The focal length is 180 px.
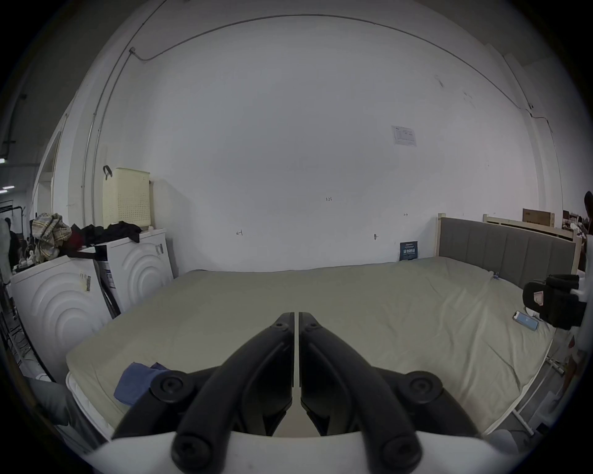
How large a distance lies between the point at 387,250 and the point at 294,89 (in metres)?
1.44

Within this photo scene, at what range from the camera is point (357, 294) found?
74.4cm

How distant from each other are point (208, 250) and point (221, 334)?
2.868 feet

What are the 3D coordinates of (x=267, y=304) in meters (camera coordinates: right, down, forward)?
(-0.127, 0.289, 0.721)

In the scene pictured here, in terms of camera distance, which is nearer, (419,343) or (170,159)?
(419,343)

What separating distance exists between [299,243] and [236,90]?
4.427ft

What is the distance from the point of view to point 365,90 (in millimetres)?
1019

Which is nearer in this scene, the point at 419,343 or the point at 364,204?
the point at 419,343

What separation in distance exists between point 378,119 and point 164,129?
1831 millimetres

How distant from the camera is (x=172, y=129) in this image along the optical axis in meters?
1.09

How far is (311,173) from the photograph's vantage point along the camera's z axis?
1147mm

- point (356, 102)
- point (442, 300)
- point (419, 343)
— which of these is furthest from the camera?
point (356, 102)

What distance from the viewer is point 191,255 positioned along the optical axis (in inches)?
49.41

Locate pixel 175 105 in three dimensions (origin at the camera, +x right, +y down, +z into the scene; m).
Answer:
(-1.116, -1.220, 1.045)

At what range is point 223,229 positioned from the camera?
1.22 metres

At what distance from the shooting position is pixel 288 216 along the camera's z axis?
46.95 inches

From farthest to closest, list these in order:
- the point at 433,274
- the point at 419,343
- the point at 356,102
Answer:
1. the point at 356,102
2. the point at 433,274
3. the point at 419,343

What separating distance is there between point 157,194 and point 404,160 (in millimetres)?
2049

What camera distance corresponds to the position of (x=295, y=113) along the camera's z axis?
1.07 meters

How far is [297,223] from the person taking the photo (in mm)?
1199

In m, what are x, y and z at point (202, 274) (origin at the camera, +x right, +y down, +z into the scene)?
(-0.652, 0.255, 1.089)

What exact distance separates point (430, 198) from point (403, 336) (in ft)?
3.98

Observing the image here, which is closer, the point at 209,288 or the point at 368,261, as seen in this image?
the point at 209,288
